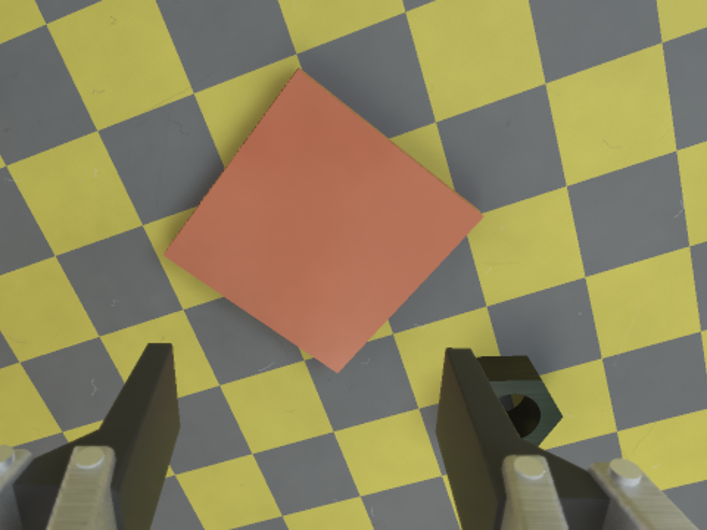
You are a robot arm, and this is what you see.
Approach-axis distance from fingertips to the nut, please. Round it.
Estimated 4 in.
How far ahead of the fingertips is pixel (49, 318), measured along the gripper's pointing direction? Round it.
Around 5 in forward.
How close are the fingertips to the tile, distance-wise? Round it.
I estimate 5 in.
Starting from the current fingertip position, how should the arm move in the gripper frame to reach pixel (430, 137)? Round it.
Pixel (430, 137) is 2 in to the right, 1 in up and 5 in forward.
